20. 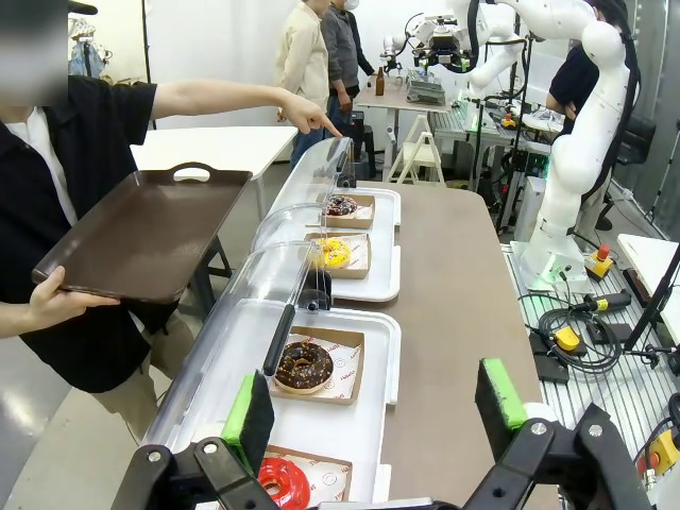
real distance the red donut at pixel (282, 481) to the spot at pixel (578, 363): 2.2 feet.
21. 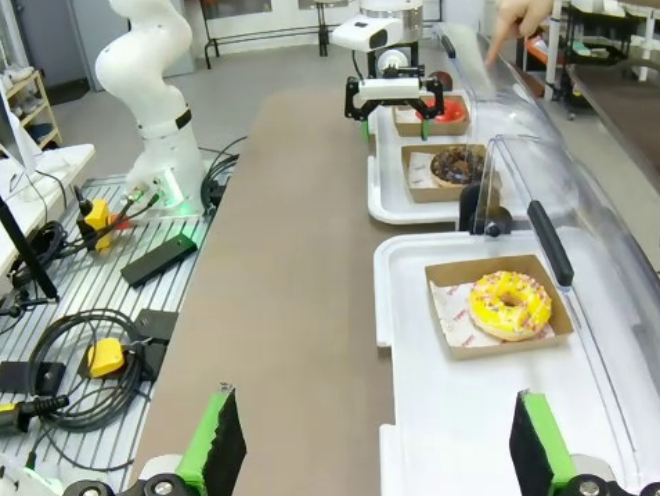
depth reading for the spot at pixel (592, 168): 7.7 feet.
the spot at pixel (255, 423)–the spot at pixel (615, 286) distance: 1.2 feet.
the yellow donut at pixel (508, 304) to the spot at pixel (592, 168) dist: 7.3 feet.
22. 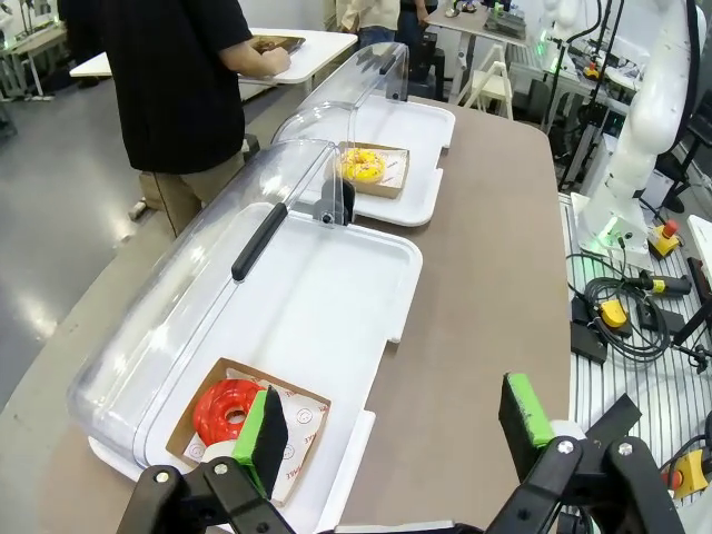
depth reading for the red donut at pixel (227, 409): 1.3 feet.
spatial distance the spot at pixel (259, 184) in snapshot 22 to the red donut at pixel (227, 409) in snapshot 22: 0.8 feet.
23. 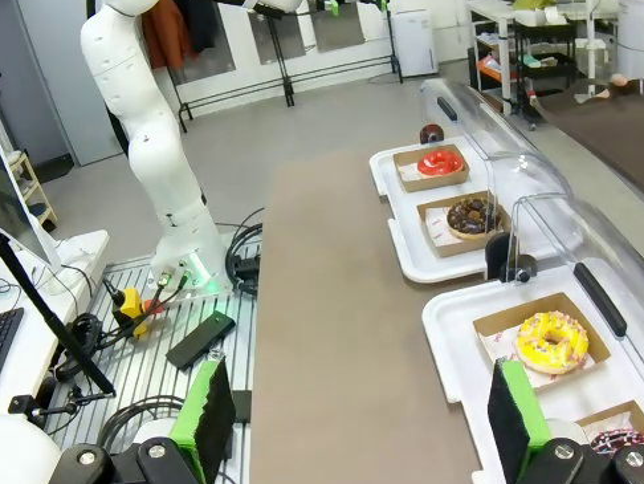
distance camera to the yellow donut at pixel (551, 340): 1.8 feet.
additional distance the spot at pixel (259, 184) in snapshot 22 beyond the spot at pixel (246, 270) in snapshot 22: 0.4 feet.
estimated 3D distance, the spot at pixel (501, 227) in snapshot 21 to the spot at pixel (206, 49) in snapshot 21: 12.8 feet.
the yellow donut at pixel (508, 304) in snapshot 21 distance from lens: 1.7 feet.
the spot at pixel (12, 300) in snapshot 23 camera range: 3.6 feet.
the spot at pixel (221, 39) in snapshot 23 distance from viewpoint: 12.6 feet.
